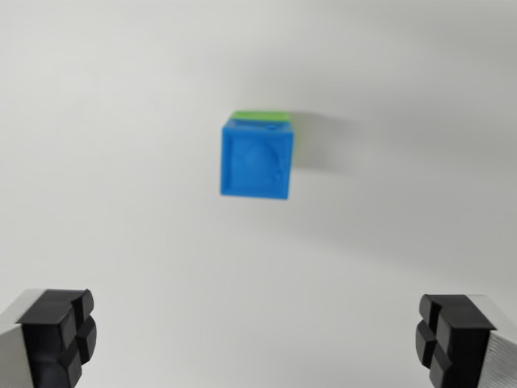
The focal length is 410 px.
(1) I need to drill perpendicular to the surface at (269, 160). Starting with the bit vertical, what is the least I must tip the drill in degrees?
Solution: 2°
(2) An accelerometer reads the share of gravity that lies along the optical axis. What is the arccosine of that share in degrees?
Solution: 16°
